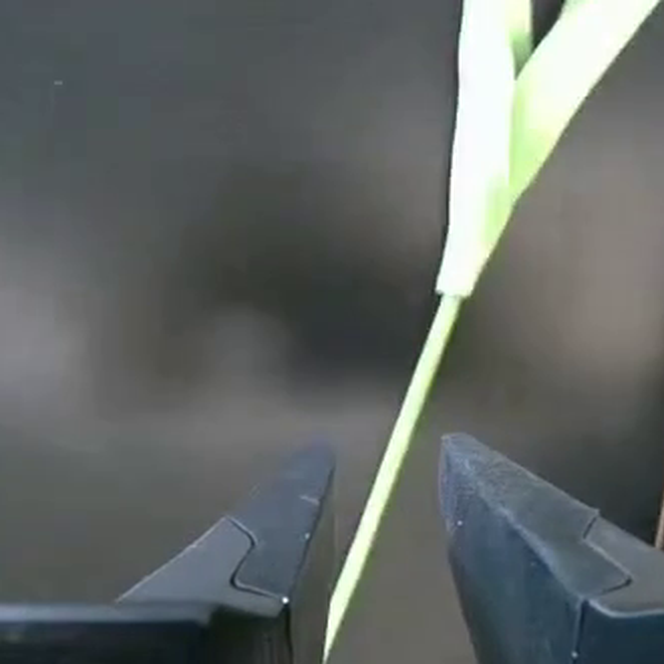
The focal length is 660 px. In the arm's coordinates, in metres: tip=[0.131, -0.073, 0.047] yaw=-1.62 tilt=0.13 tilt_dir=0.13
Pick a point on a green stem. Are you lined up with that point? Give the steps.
Green stem: pixel (409, 411)
Going straight down, the gripper lands at: (387, 373)
Offset right in the picture ≈ 0.005 m
Offset up in the picture ≈ -0.010 m
Picture right, in the arm's axes = (cos(yaw), sin(yaw)) = (cos(-1.62), sin(-1.62)) = (-0.049, -0.999)
Picture up, in the arm's axes = (-sin(yaw), cos(yaw)) = (0.999, -0.049)
Move = offset right · picture right + offset up · picture up = 0.005 · (-0.049, -0.999) + (-0.010) · (0.999, -0.049) = (-0.010, -0.005) m
Goal = tip + move = (0.131, -0.073) + (-0.010, -0.005) = (0.121, -0.078) m
Length of the move = √((-0.010)² + (-0.005)²) = 0.011 m
Lined up (within 0.02 m)? 0.011 < 0.02, so yes
